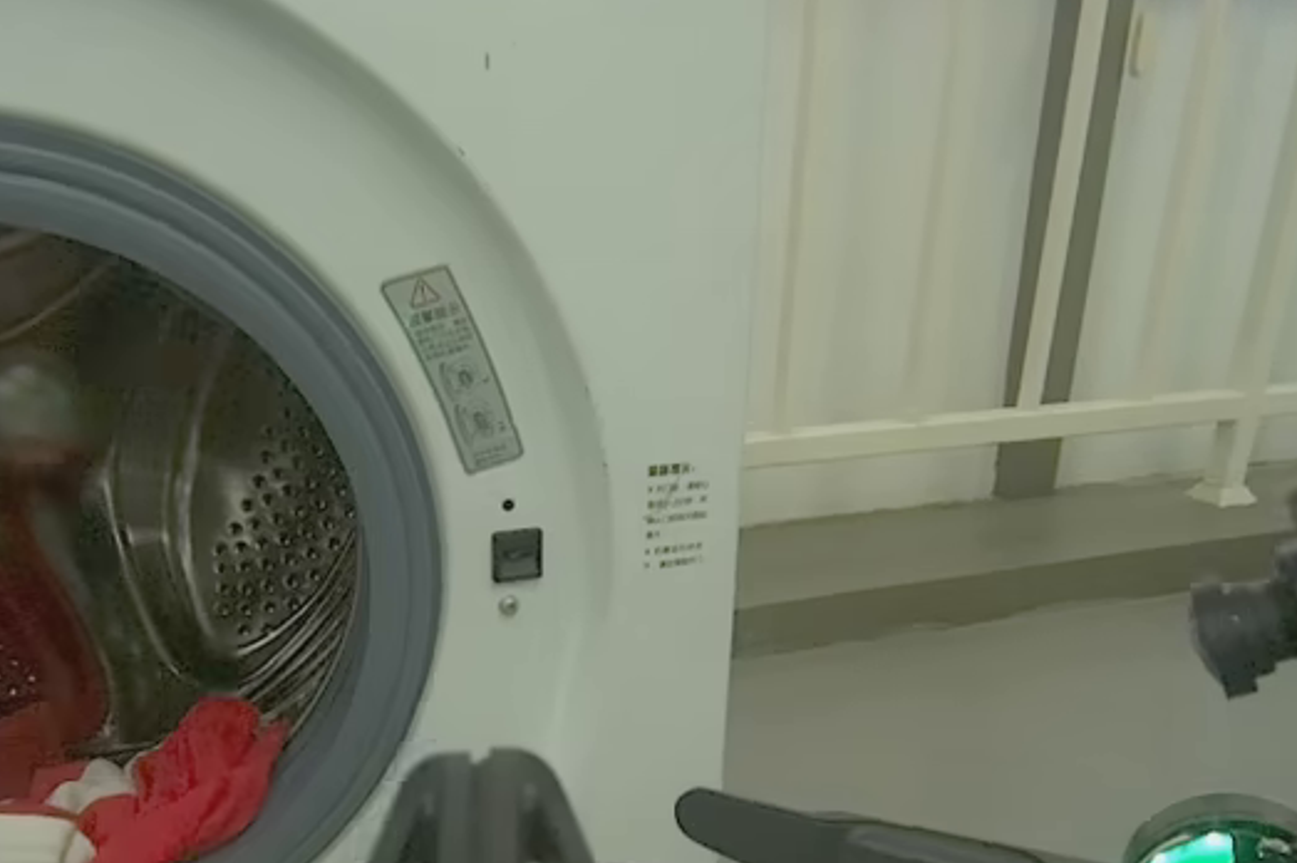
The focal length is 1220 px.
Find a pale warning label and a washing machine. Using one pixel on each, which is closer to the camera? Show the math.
Pale warning label: at (422, 296), depth: about 42.6 cm
Washing machine: at (246, 11), depth: about 37.0 cm
Depths: 37.0 < 42.6
Closer: washing machine
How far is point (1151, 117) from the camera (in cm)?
123.2
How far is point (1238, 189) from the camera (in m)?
1.283
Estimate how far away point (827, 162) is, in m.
1.228
